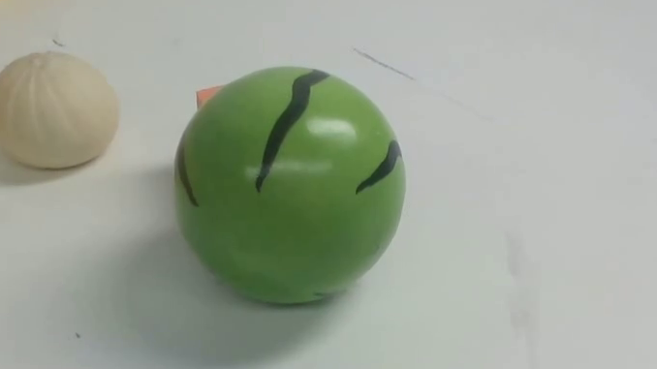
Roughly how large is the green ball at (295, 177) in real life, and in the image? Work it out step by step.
True size ≈ 7.3 cm
Opposite edges: (206, 266), (371, 102)
Apparent size = √((371 − 206)² + (266 − 102)²) = 233 px
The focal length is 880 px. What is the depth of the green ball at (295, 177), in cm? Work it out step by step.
Distance = focal length × true size / apparent size = 880 × 7.3 / 233 = 27.6 cm
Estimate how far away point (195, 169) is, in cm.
26.5
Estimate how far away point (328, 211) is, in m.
0.26
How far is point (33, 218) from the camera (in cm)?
34.4
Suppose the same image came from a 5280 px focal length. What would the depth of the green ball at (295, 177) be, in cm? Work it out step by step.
Distance = focal length × true size / apparent size = 5280 × 7.3 / 233 = 165.4 cm
